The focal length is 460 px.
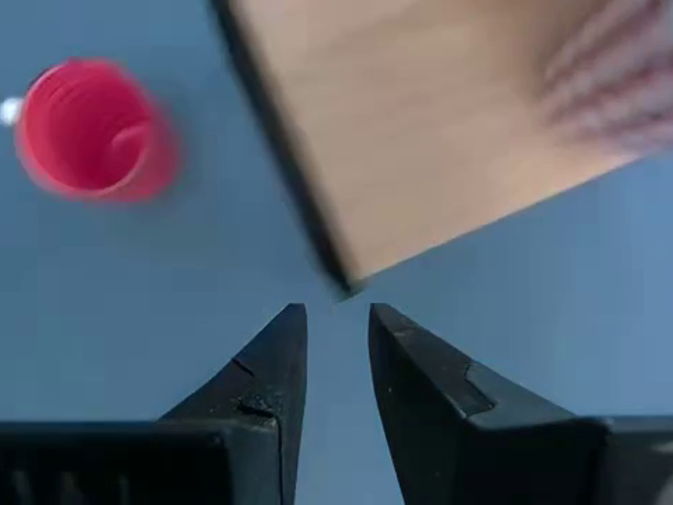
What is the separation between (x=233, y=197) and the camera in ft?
1.245

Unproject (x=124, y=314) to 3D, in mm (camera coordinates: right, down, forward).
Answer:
(-182, 53, 378)

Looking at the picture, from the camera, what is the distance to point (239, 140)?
379 mm

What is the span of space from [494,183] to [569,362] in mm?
231

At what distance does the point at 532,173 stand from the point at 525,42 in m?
0.067

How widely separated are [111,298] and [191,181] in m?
0.121

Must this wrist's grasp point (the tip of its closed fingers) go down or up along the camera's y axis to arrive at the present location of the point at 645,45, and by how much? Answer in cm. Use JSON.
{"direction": "up", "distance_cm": 9.5}

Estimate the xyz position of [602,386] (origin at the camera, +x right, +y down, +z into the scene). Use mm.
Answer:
(223, 113, 395)

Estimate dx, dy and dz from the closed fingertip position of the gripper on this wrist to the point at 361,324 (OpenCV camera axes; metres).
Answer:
(0.017, 0.042, 0.277)

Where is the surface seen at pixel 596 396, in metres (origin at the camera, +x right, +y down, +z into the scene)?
(0.218, 0.121, 0.395)

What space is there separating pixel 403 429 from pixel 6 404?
429 millimetres

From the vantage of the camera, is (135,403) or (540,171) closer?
(540,171)

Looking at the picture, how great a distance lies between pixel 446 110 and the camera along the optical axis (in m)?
0.238

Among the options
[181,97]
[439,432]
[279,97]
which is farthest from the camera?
[181,97]

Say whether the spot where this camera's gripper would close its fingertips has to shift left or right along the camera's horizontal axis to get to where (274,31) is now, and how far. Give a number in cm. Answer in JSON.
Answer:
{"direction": "left", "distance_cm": 3.6}

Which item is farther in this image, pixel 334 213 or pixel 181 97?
pixel 181 97

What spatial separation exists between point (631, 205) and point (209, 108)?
1.188 feet

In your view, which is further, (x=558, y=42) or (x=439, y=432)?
(x=558, y=42)

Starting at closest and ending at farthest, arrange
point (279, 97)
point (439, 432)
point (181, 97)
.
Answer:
point (439, 432)
point (279, 97)
point (181, 97)

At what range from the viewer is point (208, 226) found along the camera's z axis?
1.245ft

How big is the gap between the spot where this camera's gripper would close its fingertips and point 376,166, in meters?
0.144

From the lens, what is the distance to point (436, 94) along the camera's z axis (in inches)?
9.37

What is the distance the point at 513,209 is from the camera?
241 mm

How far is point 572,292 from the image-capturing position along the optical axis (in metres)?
0.393

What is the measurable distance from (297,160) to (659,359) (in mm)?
371

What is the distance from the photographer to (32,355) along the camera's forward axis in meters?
0.375

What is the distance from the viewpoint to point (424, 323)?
0.389 meters
